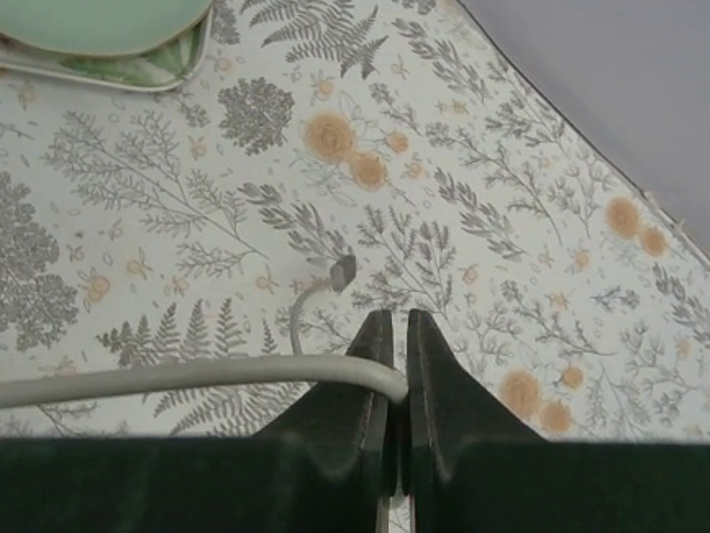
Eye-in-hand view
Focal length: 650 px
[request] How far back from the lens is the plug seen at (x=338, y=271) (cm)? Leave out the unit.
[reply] 50.1
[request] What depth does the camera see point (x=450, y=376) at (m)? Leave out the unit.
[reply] 0.100
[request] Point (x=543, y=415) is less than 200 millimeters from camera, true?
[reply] no
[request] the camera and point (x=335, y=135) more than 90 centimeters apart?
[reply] no
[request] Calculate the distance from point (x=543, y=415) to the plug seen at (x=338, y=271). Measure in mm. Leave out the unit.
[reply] 214
